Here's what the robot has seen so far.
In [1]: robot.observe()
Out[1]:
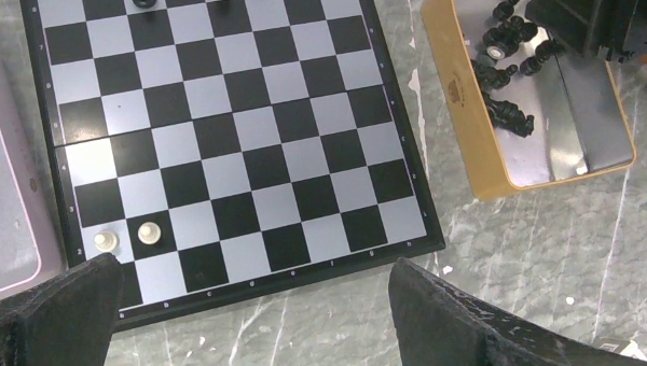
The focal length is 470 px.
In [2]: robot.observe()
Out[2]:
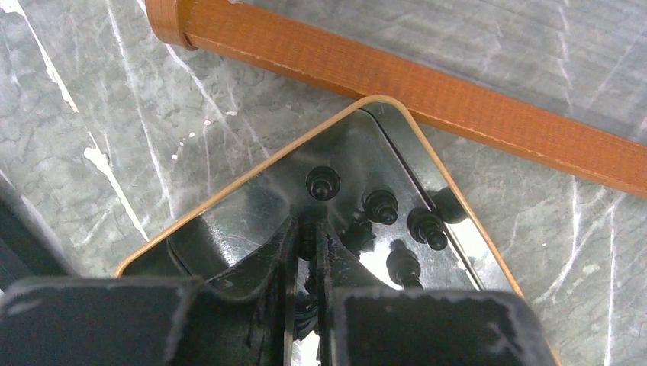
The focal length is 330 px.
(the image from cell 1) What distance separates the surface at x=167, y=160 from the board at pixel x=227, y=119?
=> 0.056 m
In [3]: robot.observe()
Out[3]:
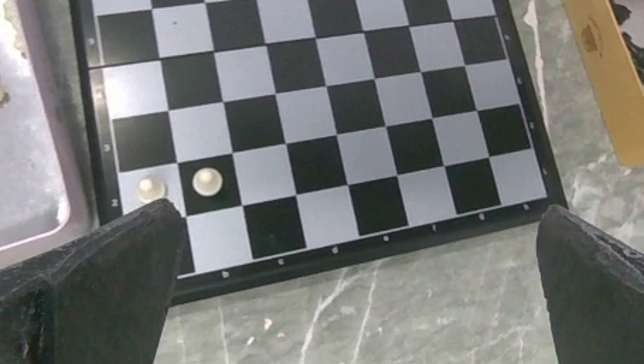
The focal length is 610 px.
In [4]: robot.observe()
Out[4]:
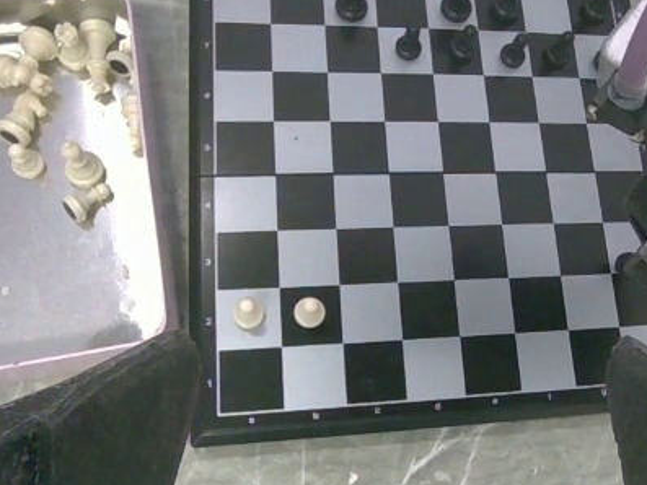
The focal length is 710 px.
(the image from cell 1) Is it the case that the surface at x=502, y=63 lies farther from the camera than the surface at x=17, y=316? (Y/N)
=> Y
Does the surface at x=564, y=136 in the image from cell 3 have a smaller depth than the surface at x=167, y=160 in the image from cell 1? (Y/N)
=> N
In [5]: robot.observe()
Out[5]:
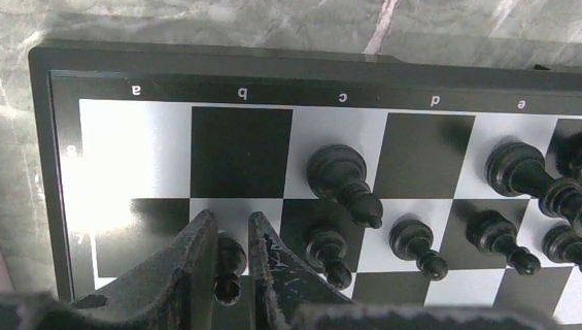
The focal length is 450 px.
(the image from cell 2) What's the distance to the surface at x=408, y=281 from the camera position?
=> 0.153 m
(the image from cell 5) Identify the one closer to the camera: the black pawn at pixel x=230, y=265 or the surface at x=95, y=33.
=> the surface at x=95, y=33
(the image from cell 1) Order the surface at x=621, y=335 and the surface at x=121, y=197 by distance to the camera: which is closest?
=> the surface at x=121, y=197
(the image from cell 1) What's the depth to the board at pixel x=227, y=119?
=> 0.360 m
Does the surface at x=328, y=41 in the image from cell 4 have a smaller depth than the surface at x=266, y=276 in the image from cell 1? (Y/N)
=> N
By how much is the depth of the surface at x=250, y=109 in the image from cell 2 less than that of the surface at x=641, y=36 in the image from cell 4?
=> 0.070 m
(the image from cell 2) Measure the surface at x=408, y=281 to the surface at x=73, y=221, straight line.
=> 0.161 m
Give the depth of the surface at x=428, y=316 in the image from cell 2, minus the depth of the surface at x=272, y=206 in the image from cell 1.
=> -0.321 m
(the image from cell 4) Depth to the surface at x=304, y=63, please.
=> 0.420 m
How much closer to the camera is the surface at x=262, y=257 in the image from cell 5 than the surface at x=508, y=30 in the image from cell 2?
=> 0.051 m
